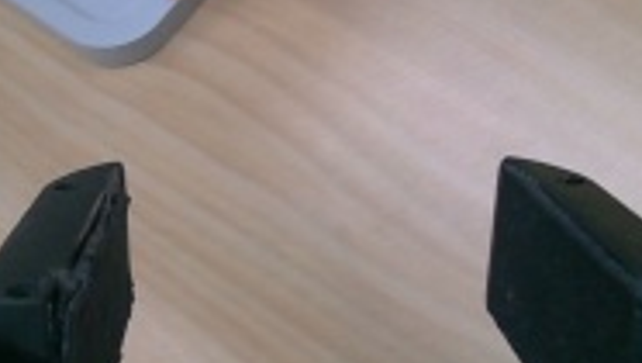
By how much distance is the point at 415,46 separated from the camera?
9.66 inches

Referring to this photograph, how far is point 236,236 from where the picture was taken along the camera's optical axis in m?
0.225

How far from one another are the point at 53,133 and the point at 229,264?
0.240 feet

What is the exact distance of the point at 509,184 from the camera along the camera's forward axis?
0.101 m

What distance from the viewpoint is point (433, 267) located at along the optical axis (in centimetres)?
22.2

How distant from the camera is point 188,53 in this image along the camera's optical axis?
0.245m

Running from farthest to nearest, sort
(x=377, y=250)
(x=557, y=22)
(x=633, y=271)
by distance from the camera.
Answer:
(x=557, y=22) → (x=377, y=250) → (x=633, y=271)

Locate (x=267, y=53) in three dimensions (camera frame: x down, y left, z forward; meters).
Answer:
(-0.042, 0.018, 0.245)

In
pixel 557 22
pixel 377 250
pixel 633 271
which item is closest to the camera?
pixel 633 271

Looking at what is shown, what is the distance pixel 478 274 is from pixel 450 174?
0.031 metres

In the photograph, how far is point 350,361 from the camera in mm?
214

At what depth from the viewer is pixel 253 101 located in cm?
23.9

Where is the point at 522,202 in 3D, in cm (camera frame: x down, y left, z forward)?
(0.3, -2.5, 9.7)

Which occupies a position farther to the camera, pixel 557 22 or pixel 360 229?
pixel 557 22

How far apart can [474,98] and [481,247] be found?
47 millimetres

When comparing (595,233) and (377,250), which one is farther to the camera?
(377,250)

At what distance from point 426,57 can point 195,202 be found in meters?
0.087

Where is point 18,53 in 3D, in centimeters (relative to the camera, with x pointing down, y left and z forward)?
(-4.4, 10.3, 24.6)

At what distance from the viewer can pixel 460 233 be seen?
0.225 meters

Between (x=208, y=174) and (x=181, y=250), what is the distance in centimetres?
2.5

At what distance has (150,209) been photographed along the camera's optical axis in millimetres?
228

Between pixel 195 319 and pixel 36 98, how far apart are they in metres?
0.092
